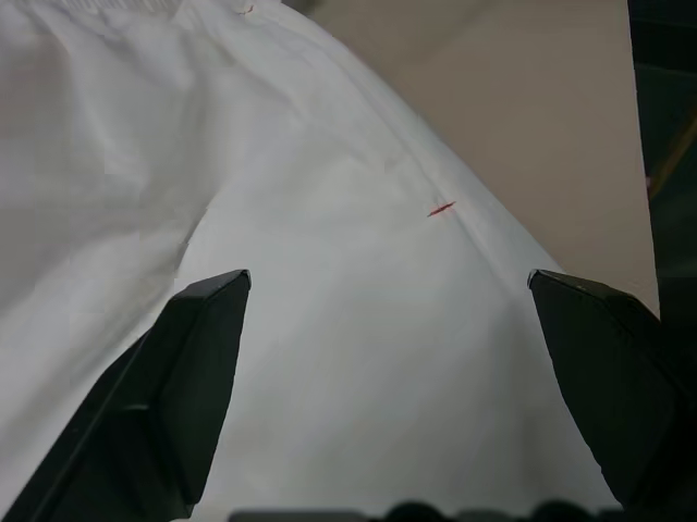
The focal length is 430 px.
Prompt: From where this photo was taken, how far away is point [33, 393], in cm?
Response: 14.8 cm

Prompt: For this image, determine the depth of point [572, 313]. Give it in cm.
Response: 8.5 cm

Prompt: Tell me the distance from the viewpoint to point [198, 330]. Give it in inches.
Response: 2.8 in

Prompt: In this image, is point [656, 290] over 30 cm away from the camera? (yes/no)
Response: no

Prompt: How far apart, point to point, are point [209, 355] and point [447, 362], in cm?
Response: 7.8 cm

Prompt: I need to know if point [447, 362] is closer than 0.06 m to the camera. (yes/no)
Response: no

